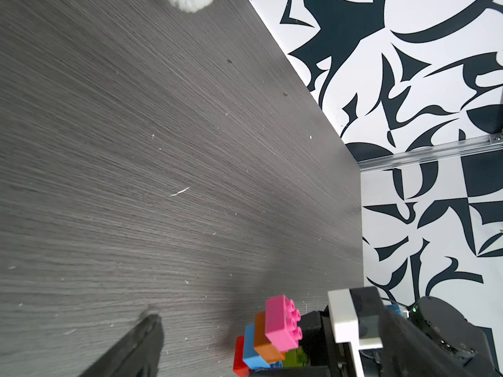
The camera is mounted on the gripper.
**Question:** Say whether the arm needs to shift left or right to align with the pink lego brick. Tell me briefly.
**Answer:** My answer: right.

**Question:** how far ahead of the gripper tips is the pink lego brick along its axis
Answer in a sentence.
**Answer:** It's 8.1 cm.

